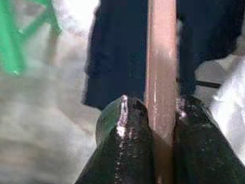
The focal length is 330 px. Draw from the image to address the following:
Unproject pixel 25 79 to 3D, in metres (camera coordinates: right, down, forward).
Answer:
(-0.321, -0.043, 1.107)

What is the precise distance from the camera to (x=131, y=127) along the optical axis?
0.074 metres

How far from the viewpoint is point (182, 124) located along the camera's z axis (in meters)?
0.076

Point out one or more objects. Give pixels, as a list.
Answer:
- pinkish hanger (161, 2)

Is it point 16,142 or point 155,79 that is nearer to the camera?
point 155,79

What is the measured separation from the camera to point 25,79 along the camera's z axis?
110.7 cm

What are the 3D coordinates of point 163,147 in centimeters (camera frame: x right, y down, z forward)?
(1.0, 1.3, 7.8)

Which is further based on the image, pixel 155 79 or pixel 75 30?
pixel 75 30

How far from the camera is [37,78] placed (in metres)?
1.109

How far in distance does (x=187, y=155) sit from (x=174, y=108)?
16 mm

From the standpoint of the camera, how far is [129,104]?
0.082 meters

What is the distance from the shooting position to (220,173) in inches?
2.46

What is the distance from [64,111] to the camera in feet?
3.331

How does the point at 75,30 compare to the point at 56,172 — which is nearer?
the point at 56,172

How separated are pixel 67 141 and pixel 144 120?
88.8cm

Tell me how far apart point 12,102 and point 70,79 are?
197 mm

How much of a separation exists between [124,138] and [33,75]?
1.091m

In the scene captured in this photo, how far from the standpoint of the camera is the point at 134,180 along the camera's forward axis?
0.203 ft
